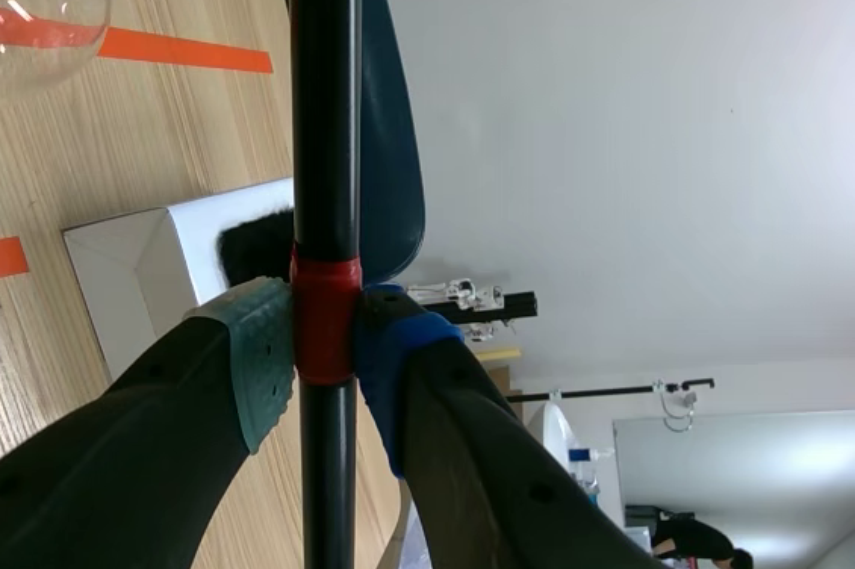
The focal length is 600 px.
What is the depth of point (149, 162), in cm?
40.1
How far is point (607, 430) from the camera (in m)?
2.50
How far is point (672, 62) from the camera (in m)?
1.27
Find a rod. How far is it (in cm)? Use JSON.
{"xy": [323, 111], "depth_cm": 10.8}
